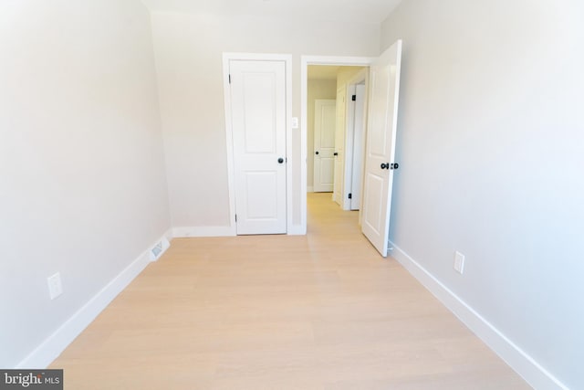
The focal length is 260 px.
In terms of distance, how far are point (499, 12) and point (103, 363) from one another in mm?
2821

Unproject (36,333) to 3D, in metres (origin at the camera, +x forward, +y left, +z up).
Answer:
(1.29, 1.29, -0.70)

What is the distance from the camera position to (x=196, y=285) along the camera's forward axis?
211 cm

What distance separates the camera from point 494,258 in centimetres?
146

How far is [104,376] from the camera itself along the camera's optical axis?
1268 millimetres

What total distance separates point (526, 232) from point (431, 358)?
2.67 ft

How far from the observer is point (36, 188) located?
4.32ft

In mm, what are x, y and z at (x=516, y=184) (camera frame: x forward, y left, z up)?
(1312, -1149, 56)

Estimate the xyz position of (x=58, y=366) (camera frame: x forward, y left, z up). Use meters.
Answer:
(1.33, 1.21, -0.89)

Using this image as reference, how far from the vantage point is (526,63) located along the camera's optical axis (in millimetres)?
1251

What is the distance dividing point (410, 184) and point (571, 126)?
1.26 meters

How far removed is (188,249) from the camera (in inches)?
110

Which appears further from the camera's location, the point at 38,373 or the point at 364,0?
the point at 364,0

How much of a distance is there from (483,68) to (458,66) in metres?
0.23

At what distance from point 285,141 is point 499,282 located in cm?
232

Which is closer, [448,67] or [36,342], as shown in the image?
[36,342]

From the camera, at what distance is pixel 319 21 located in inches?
110

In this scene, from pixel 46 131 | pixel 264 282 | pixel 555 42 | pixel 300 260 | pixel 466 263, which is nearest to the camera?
pixel 555 42

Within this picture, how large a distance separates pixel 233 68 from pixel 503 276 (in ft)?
9.67

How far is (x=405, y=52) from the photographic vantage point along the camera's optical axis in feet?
7.70

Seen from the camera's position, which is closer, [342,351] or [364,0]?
[342,351]

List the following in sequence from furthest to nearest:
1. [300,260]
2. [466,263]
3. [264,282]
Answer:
[300,260] → [264,282] → [466,263]

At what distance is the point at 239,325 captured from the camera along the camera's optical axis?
1.64m
